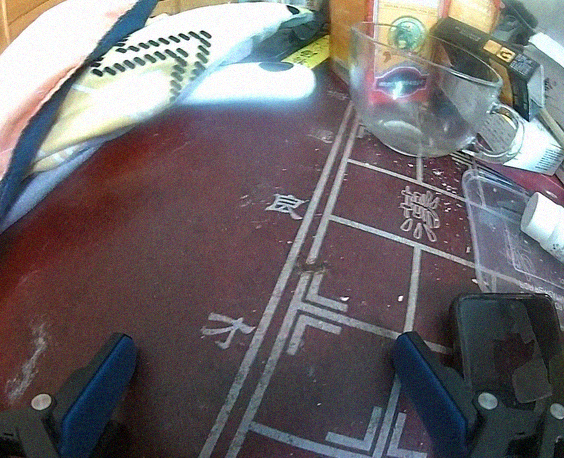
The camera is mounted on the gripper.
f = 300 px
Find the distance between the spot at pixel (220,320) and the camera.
Close to 11.3 centimetres.
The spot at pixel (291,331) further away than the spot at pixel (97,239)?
no
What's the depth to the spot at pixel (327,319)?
That's 11.6 centimetres.
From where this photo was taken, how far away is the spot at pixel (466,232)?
It's about 15.1 centimetres away.
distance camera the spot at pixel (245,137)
Depth: 19.2 centimetres.
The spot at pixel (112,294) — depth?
11.7 centimetres from the camera.
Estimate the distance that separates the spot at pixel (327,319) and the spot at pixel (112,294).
About 9.4 centimetres.
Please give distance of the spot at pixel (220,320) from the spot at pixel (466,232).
Around 14.0 centimetres.
